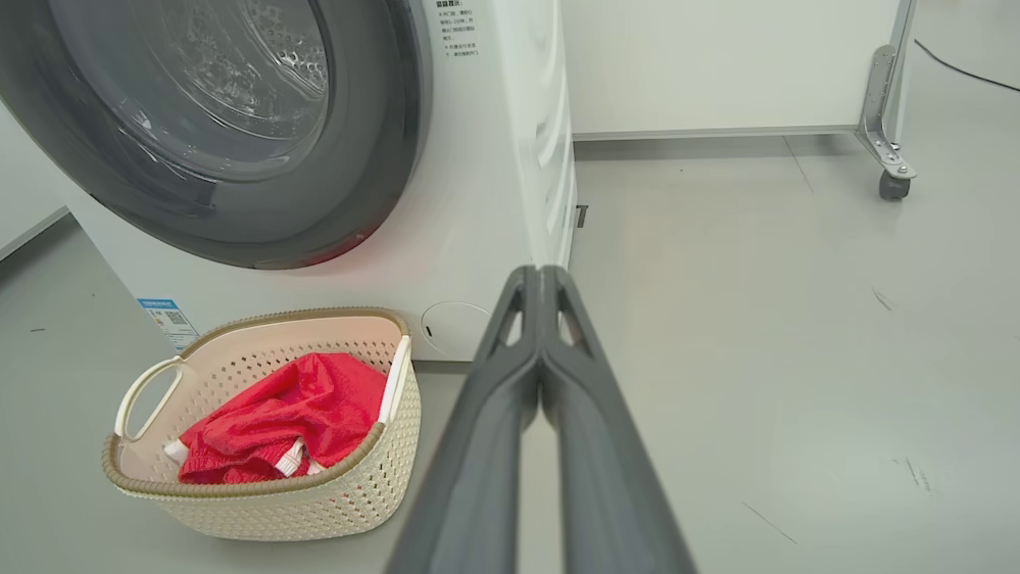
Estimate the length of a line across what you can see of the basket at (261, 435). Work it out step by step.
Real span ≈ 22.7 cm
Edges: (257, 318), (265, 539)
Span in the image = √((265 - 257)² + (539 - 318)²) = 221 px
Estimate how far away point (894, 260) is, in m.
0.668
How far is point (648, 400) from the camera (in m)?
0.547
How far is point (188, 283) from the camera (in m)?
0.598
